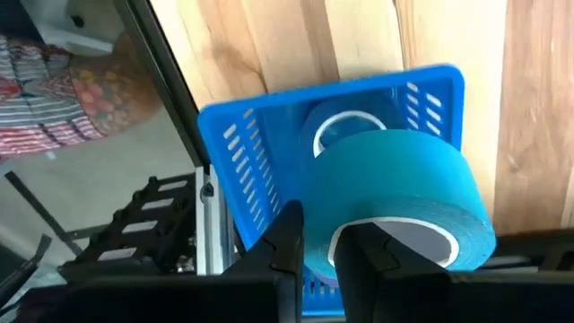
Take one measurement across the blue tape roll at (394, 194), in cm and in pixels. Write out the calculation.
True size ≈ 5.6 cm
Edges: (304, 214), (479, 193)
Size in pixels = √((479 − 304)² + (214 − 193)²) = 176 px
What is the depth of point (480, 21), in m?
0.151
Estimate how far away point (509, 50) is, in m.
0.156
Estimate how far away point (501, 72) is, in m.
0.162
